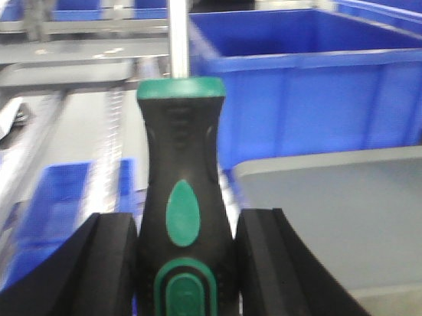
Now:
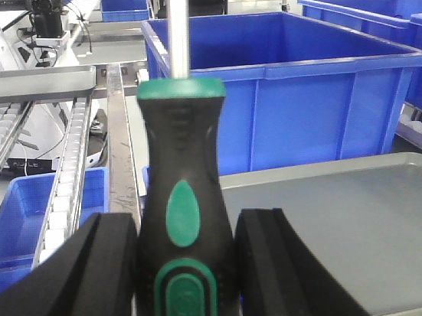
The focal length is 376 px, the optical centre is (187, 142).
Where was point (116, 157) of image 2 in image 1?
hidden
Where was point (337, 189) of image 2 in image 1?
[363, 177]
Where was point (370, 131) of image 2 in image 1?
[398, 122]
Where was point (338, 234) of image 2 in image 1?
[362, 217]
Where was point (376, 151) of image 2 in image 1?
[403, 142]
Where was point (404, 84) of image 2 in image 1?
out of view
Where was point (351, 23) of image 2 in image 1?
[385, 19]
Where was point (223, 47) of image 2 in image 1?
[253, 42]
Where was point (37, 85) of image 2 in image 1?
[75, 74]
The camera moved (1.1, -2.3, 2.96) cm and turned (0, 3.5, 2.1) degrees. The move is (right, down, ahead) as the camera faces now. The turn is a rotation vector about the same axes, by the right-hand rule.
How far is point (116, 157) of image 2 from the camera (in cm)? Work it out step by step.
Same point in image 1: hidden, so can't triangulate
Depth ≈ 57.7 cm
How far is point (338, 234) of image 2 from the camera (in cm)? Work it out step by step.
Same point in image 1: (362, 217)
Lens distortion: small
Corrected for the turn = (362, 217) rotated by (0, -3.5, -2.1) degrees = (337, 209)
Shift in y = 209 - 234 = -25 px
Pixels from centre = 209 - 142 = 67 px
Depth = (focal length * move down - pixels from centre * move ahead) / shift = (376 * (-2.3) - 67 * 2.96) / (-25) = (-864.8 - 198.32) / (-25) = -1063.12 / (-25) = 42.5 cm
